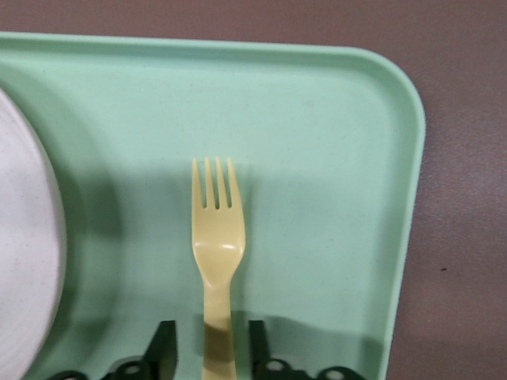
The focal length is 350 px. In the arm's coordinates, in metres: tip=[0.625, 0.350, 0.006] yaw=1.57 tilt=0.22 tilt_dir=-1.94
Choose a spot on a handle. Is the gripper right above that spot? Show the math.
Handle: pixel (218, 334)
Spot straight below the gripper: (212, 341)
Gap right in the image: about 0.007 m
Gap up in the image: about 0.009 m
Image right, in the arm's axes = (cos(yaw), sin(yaw)) = (cos(1.57), sin(1.57)) = (0.001, 1.000)
Image up, in the arm's axes = (-sin(yaw), cos(yaw)) = (-1.000, 0.001)
Move = gap right * image right + gap up * image up = 0.007 * (0.001, 1.000) + 0.009 * (-1.000, 0.001) = (-0.009, 0.007) m
New position = tip + move = (0.625, 0.350) + (-0.009, 0.007) = (0.616, 0.357) m
Distance to move = sqrt((-0.009)^2 + 0.007^2) = 0.011 m
Lined up (within 0.02 m)? 0.011 < 0.02, so yes
